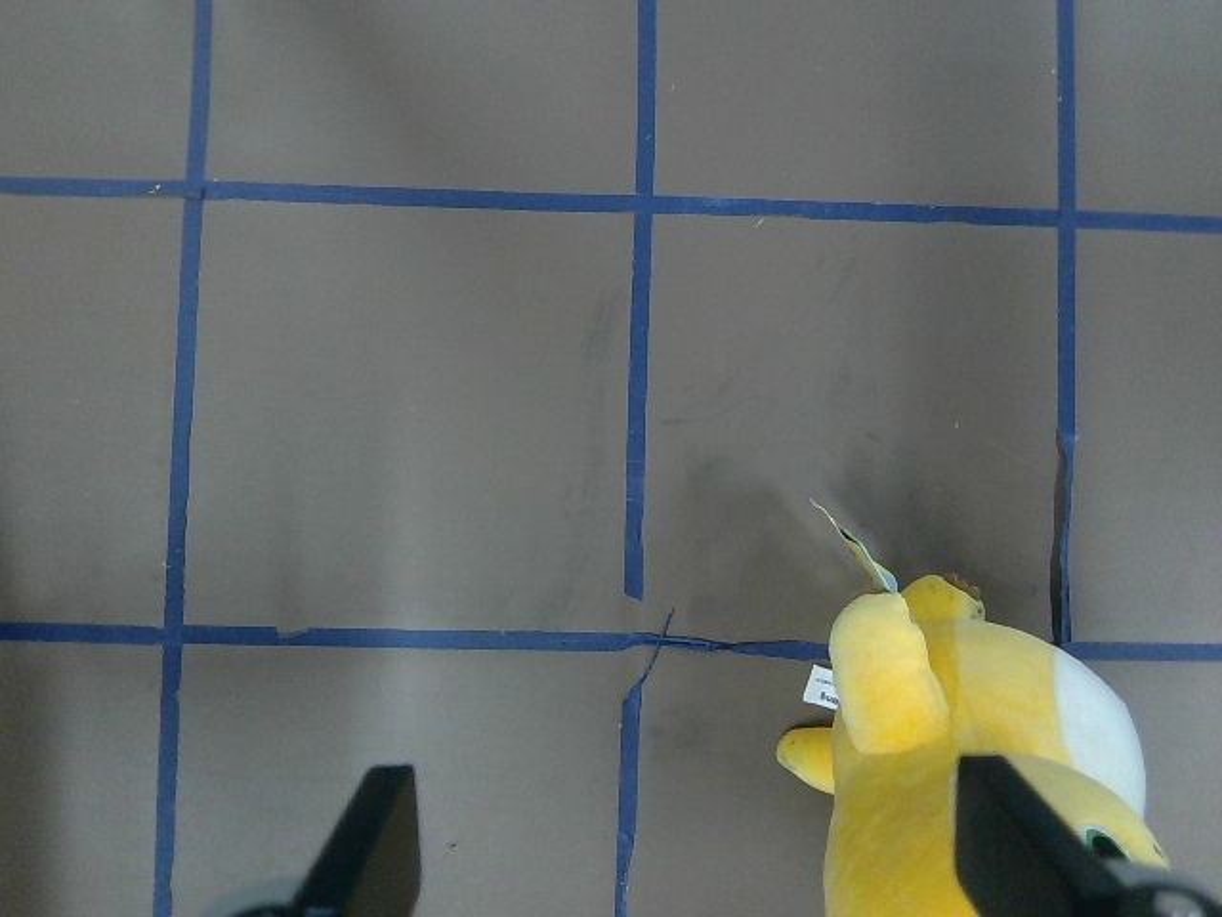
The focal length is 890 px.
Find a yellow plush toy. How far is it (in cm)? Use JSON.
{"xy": [940, 686], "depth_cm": 36.1}
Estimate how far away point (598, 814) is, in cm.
47.1
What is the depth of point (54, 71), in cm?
47.6
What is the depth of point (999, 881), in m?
0.129
